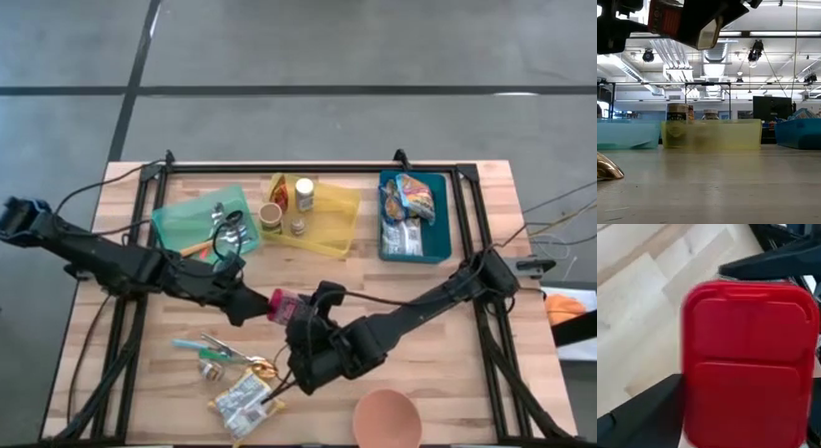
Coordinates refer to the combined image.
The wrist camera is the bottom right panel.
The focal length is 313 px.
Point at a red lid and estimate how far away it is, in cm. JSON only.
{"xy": [749, 362], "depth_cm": 10.6}
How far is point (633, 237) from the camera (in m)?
0.361
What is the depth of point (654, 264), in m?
0.375
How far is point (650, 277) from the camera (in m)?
0.366
